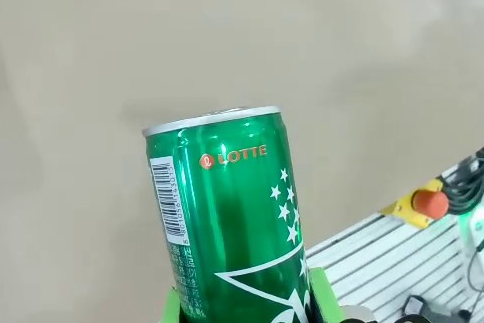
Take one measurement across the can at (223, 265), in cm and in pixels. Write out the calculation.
Physical span ≈ 4.5 cm
Opposite edges: (174, 275), (304, 251)
Span in the image = sqrt((304 - 174)^2 + (275 - 251)^2) = 132 px
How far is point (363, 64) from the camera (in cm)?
35.2
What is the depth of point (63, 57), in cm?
28.9
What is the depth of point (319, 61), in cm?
34.1
